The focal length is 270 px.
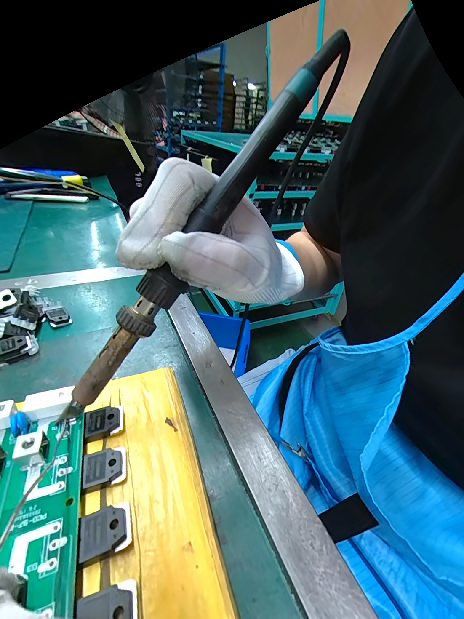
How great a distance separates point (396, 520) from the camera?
20.1 cm

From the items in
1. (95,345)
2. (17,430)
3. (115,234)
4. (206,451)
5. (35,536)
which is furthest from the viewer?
(115,234)

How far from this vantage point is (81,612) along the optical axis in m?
0.086

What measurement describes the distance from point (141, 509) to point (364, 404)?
0.175 m

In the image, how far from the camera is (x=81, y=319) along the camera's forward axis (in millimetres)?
237

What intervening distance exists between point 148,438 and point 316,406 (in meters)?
0.248

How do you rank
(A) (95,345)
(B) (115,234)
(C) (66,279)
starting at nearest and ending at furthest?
(A) (95,345) → (C) (66,279) → (B) (115,234)

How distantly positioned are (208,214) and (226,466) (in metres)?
0.133

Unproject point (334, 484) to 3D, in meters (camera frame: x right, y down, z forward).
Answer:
(0.102, 0.173, 0.263)

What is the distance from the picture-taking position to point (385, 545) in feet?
0.766

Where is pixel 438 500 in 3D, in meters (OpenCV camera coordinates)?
(0.154, 0.143, 0.200)

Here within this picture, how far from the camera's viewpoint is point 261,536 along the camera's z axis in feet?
0.406

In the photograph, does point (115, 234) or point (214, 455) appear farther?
point (115, 234)

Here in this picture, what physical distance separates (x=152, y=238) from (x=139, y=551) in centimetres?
12.7

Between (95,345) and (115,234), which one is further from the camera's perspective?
(115,234)

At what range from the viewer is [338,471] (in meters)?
0.269

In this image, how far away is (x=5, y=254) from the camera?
0.310m

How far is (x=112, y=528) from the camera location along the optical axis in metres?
0.105

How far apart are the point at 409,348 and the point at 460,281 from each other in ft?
0.159

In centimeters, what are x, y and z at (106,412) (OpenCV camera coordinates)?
(-6.7, 5.5, 14.3)

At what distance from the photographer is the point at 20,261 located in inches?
11.59

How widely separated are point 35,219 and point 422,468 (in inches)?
22.31

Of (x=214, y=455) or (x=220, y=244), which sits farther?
(x=214, y=455)
